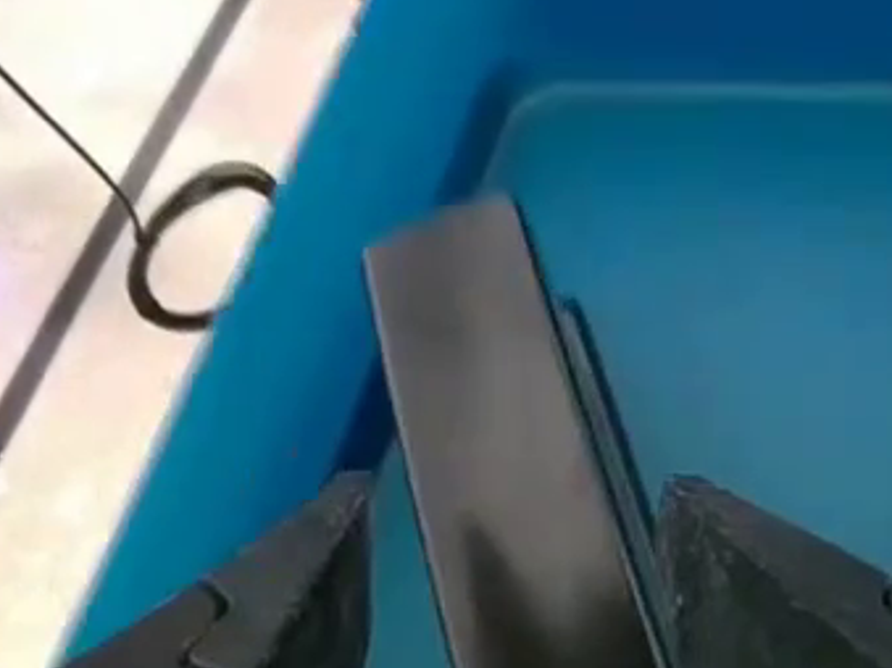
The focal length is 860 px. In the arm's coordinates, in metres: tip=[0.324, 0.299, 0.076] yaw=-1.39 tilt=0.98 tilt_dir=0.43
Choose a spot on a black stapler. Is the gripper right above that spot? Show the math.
Black stapler: pixel (509, 501)
Going straight down, the gripper lands at: (539, 541)
Error right in the image ~ -0.004 m
Error up in the image ~ 0.006 m
Image right, in the arm's axes = (cos(yaw), sin(yaw)) = (cos(-1.39), sin(-1.39)) = (0.180, -0.984)
Image up, in the arm's axes = (-sin(yaw), cos(yaw)) = (0.984, 0.180)
Move = error right * image right + error up * image up = -0.004 * (0.180, -0.984) + 0.006 * (0.984, 0.180) = (0.005, 0.005) m
New position = tip + move = (0.324, 0.299) + (0.005, 0.005) = (0.329, 0.304) m
Length of the move = sqrt(0.005**2 + 0.005**2) = 0.007 m
Lined up (within 0.02 m)? 0.007 < 0.02, so yes
